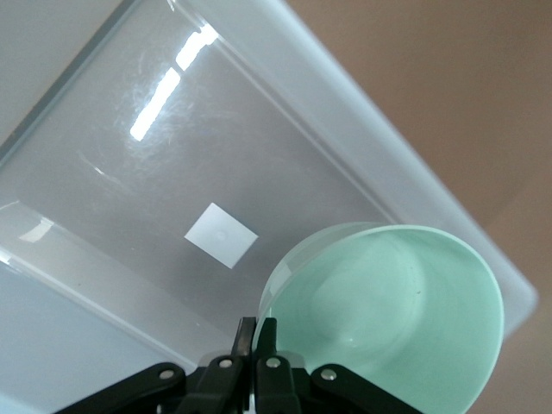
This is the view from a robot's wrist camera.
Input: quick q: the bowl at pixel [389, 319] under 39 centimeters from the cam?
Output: yes
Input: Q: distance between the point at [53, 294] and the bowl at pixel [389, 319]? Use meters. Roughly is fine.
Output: approx 0.24 meters
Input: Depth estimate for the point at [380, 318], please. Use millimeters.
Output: About 197 millimeters from the camera.
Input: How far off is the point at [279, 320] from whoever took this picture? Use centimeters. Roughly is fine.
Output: The camera is 18 centimeters from the point at [279, 320].
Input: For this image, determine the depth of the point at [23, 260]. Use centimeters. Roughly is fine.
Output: 24 centimeters.
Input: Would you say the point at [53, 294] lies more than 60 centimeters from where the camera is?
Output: no
